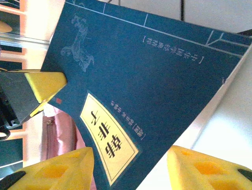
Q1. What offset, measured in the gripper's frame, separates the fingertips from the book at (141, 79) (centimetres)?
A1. 1.0cm right, 3.1cm up, 4.5cm forward

